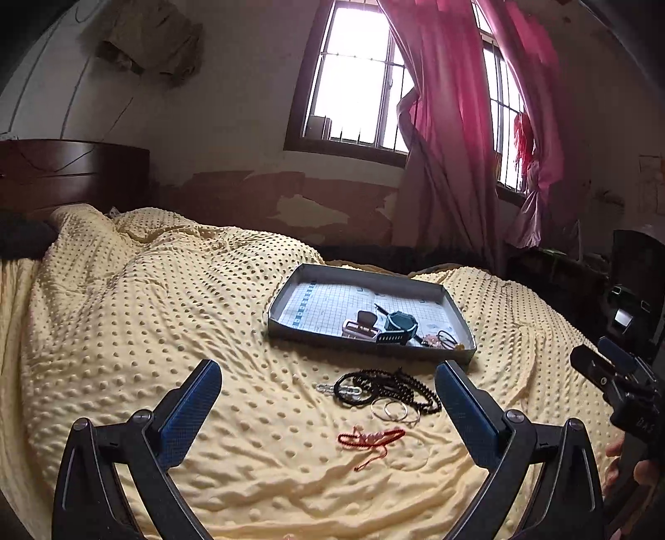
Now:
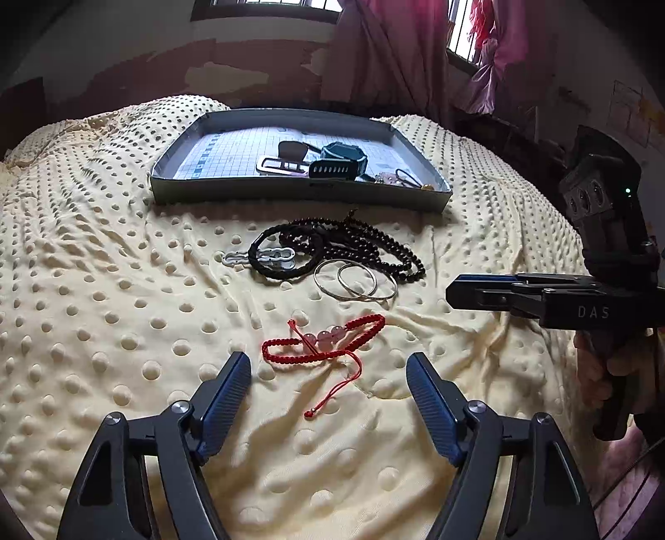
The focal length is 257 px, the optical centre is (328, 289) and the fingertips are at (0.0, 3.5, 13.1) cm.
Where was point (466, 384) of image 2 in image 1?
[447, 470]
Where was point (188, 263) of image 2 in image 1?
[296, 385]
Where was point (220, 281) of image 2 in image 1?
[315, 400]
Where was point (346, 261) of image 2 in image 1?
[391, 399]
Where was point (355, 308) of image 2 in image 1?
[391, 425]
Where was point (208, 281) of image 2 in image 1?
[308, 398]
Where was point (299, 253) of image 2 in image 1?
[364, 391]
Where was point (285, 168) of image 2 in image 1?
[361, 331]
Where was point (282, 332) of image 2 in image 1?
[348, 431]
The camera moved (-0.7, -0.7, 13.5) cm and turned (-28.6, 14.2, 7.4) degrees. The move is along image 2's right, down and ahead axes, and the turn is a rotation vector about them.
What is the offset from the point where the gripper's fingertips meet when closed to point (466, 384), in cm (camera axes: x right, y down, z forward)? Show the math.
Same point in image 1: (447, 470)
Lens distortion: too large to triangulate
Depth by eye ≈ 12.8 cm
Right of the camera ≈ 8.1 cm
Down from the camera ≈ 5.6 cm
Offset = (right, down, depth) - fingertips = (8.1, 5.6, 12.8) - (0.0, 3.5, 13.1) = (8.1, 2.1, -0.3) cm
Between the fingers? no
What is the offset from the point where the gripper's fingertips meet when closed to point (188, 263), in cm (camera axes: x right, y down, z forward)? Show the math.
Same point in image 1: (296, 385)
Lens distortion: too large to triangulate
Depth by eye ≈ 17.1 cm
Right of the camera ≈ -10.5 cm
Down from the camera ≈ -2.0 cm
Offset = (right, down, depth) - fingertips = (-10.5, -2.0, 17.1) - (0.0, 3.5, 13.1) = (-10.5, -5.5, 4.0) cm
Between the fingers? no
